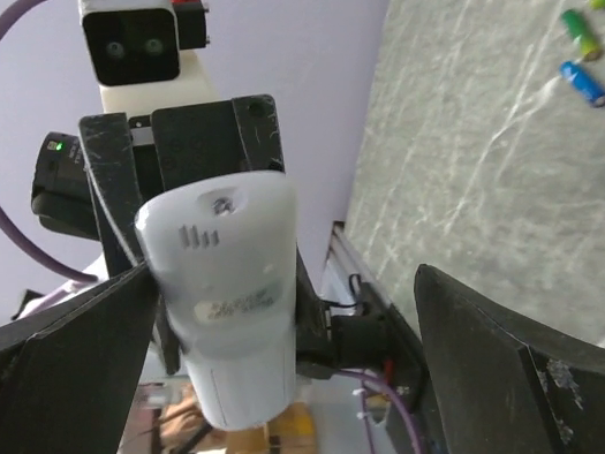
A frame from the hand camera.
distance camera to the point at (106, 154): 19.9 centimetres.
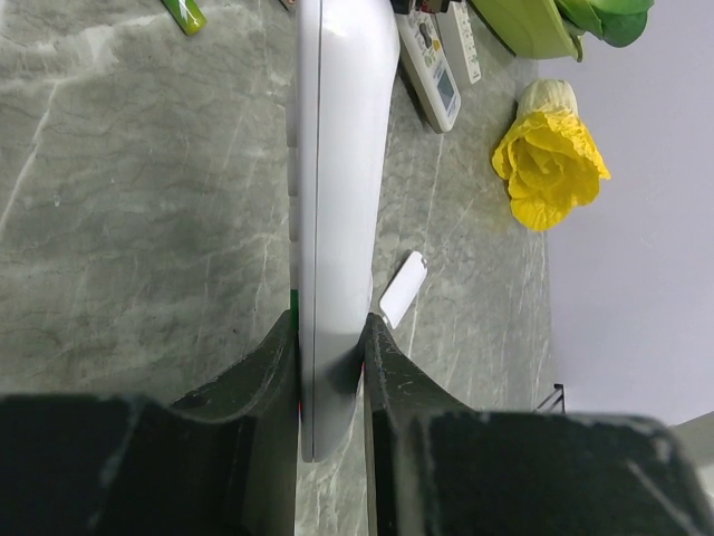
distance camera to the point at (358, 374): 12.2 centimetres.
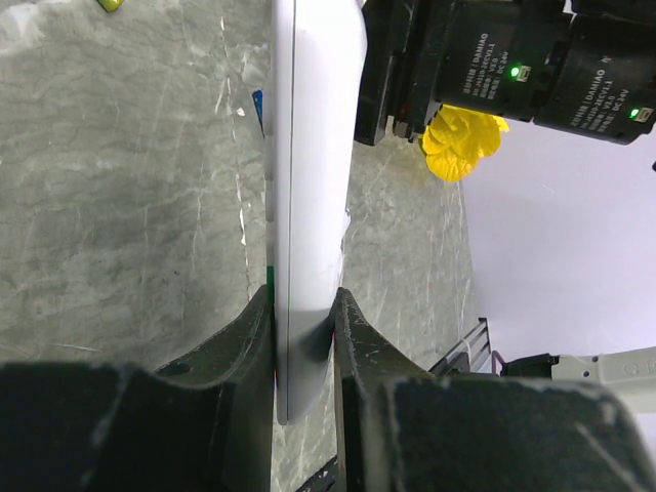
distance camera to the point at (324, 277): 10.6 centimetres.
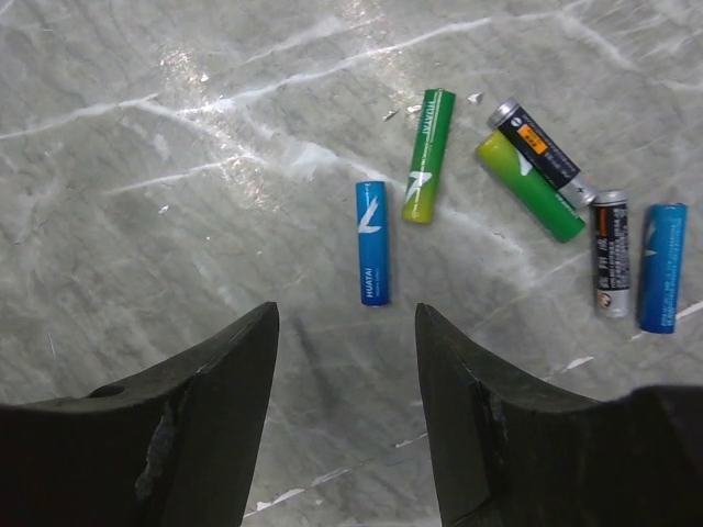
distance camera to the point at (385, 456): 17.1 centimetres.
